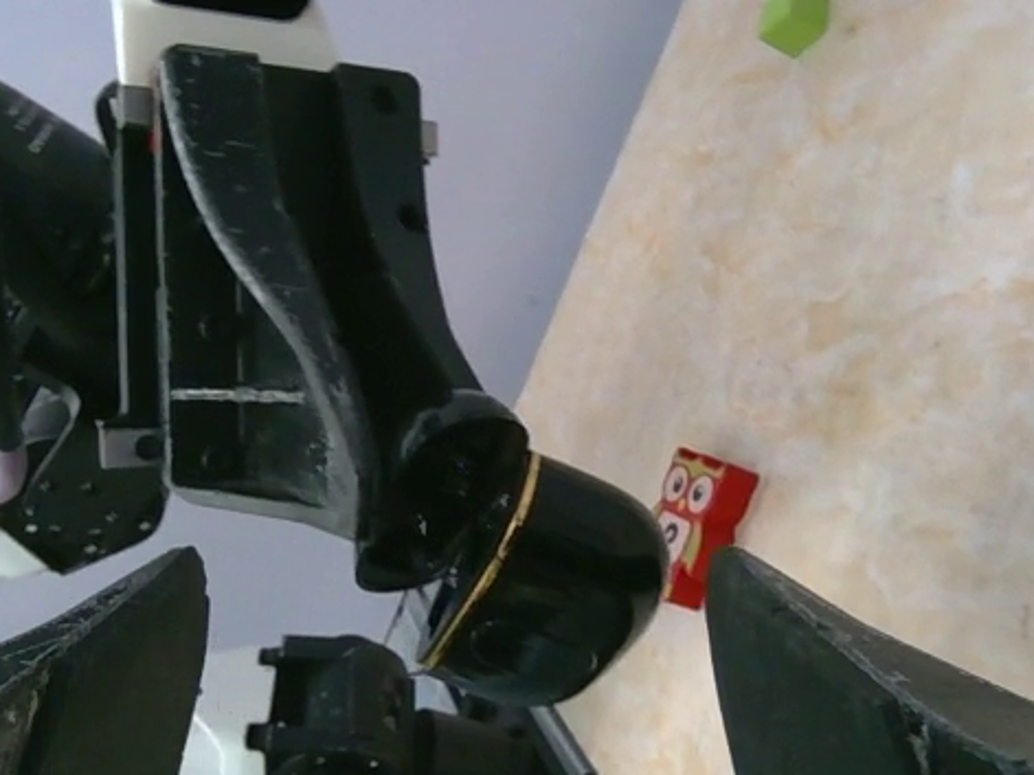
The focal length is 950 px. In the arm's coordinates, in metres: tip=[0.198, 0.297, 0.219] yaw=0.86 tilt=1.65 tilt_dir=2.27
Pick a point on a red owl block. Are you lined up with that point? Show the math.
Red owl block: at (705, 497)
Where the gripper would land, going straight down: (487, 578)
Gap right in the picture ≈ -0.114 m (measured in the arm's xy plane; from this camera angle, the point appears right of the landing spot)
Gap up in the picture ≈ 0.216 m
Picture right, in the arm's axes = (cos(yaw), sin(yaw)) = (cos(0.86), sin(0.86)) = (0.652, 0.758)
Picture up, in the arm's axes = (-sin(yaw), cos(yaw)) = (-0.758, 0.652)
Move = gap right × picture right + gap up × picture up = -0.114 × (0.652, 0.758) + 0.216 × (-0.758, 0.652) = (-0.238, 0.054) m
Target = tip + move = (0.198, 0.297) + (-0.238, 0.054) = (-0.040, 0.351) m
Distance to move = √((-0.238)² + 0.054²) = 0.244 m
Lined up (within 0.02 m)? 0.244 ≥ 0.02, so no
